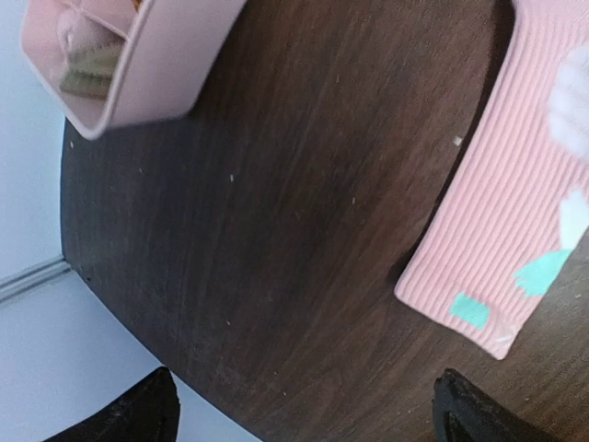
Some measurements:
the surface at 544,179 depth from viewpoint (mm): 129
the surface at 336,338 minus the surface at 401,177 depth (mm): 51
the surface at 270,156 depth (mm): 202
the surface at 351,403 distance to camera (mm): 236
depth to the surface at 79,406 (mm): 290
the surface at 358,79 distance from lens (mm): 164
d(the surface at 79,406, the surface at 358,79) (mm): 475
